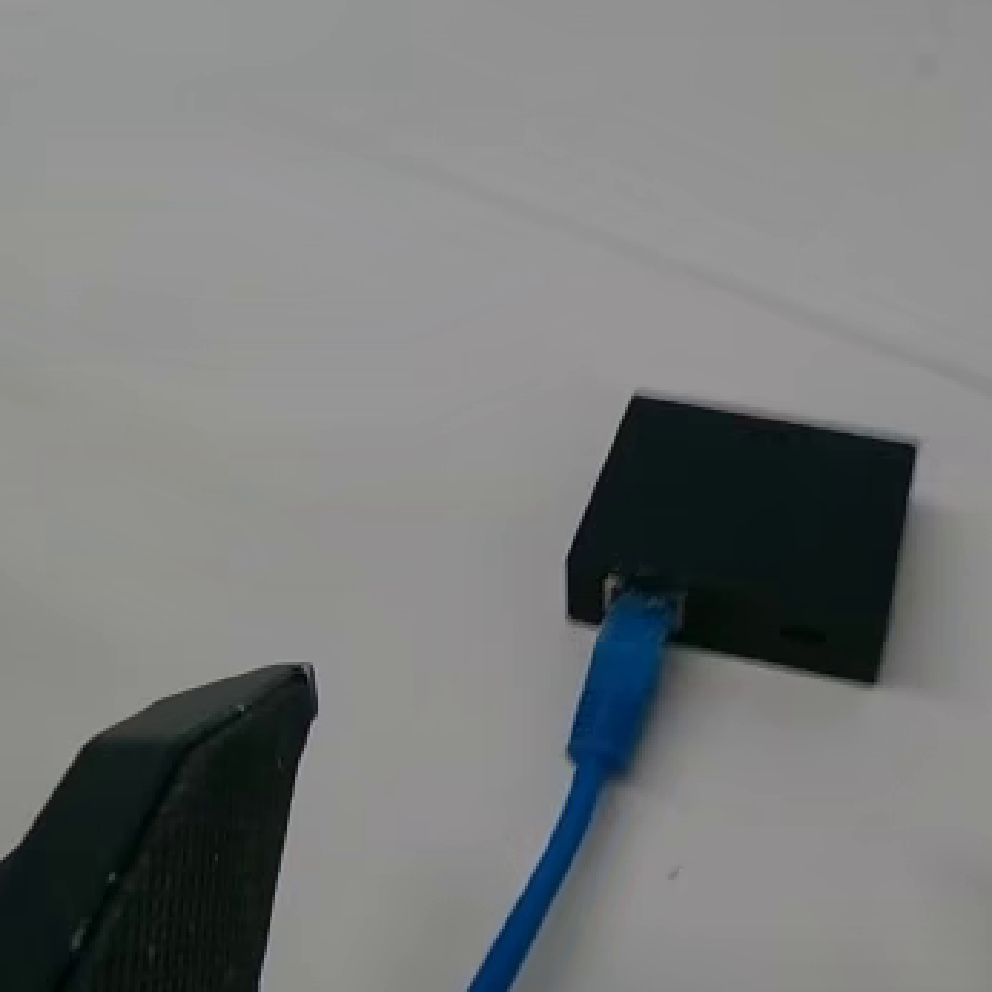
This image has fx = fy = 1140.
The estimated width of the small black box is 5 cm.
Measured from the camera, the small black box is 19 cm away.
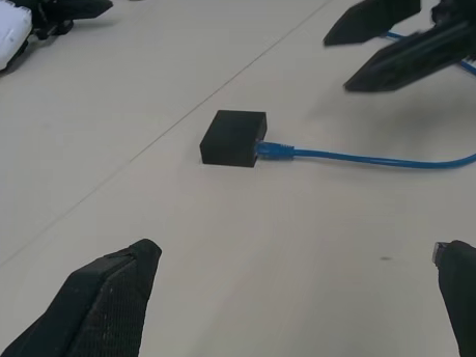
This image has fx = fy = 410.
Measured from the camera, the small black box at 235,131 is 32 cm away.
